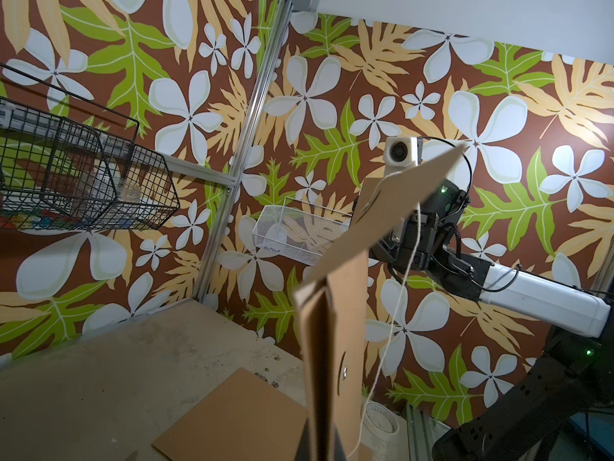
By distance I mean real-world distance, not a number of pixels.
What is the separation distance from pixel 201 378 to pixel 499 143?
860 mm

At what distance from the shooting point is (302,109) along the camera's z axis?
31.23 inches

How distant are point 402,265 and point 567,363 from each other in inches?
12.95

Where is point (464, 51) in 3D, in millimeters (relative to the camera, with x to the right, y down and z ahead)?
(411, -435, 636)

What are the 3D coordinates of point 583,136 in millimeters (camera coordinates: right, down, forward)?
(653, -207, 559)

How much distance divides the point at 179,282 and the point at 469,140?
0.905 meters

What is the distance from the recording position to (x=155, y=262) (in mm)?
709

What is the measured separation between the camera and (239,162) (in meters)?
0.850

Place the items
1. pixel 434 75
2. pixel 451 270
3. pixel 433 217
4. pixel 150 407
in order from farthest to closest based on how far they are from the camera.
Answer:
1. pixel 434 75
2. pixel 150 407
3. pixel 451 270
4. pixel 433 217

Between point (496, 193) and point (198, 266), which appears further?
point (198, 266)

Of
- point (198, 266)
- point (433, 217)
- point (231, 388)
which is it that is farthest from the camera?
point (198, 266)

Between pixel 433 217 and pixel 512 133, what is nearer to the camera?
pixel 433 217

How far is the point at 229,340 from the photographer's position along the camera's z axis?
0.708 m

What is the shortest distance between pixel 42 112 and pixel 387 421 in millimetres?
848

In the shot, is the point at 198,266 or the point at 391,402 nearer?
the point at 391,402

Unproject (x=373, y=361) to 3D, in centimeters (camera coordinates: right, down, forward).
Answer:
(19.3, 35.0, 72.9)

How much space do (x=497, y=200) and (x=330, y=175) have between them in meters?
0.442

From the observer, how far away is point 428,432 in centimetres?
62.7

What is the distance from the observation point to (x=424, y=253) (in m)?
0.281

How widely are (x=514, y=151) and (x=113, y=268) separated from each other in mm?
982

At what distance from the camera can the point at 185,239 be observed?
2.552 ft

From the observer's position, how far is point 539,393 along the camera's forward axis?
368 mm

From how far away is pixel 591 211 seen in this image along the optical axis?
21.93 inches
